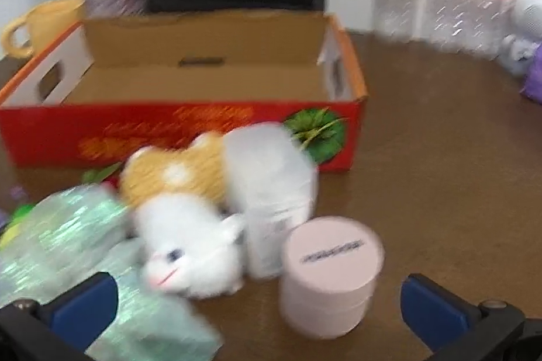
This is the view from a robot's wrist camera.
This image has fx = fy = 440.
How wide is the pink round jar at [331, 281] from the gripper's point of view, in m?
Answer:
I'd put it at 0.052 m.
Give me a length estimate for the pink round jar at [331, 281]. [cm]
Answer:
It's about 7.6 cm long.
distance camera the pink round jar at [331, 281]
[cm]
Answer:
Around 22.6 cm.
